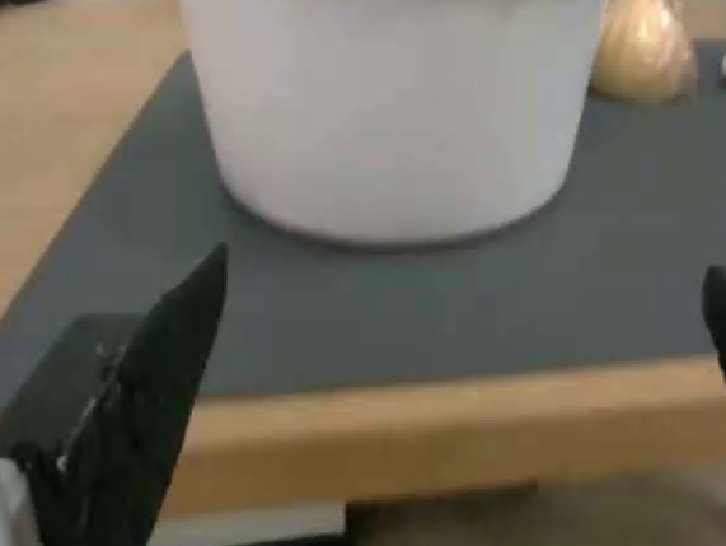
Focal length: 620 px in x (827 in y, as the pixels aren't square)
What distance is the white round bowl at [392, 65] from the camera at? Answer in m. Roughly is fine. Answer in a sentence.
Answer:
The range from the camera to the white round bowl at [392, 65] is 0.23 m.
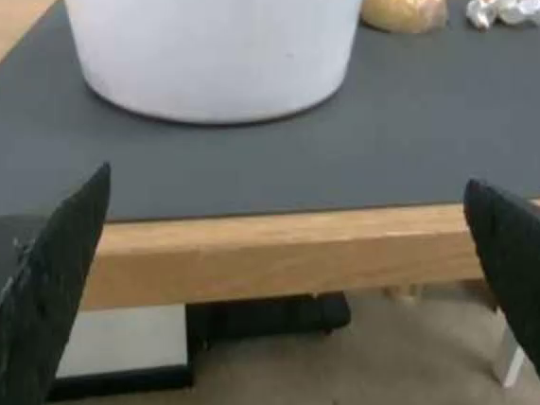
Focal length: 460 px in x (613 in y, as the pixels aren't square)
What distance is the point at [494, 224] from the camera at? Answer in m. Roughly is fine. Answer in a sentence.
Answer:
The range from the camera to the point at [494, 224] is 0.11 m.
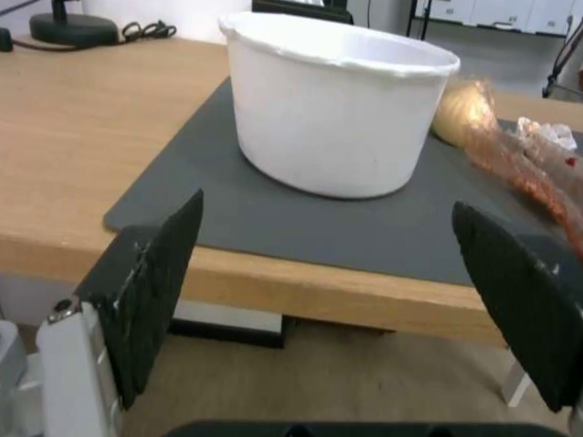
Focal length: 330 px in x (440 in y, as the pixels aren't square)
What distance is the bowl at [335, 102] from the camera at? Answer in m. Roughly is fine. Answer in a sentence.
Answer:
The range from the camera to the bowl at [335, 102] is 0.24 m.
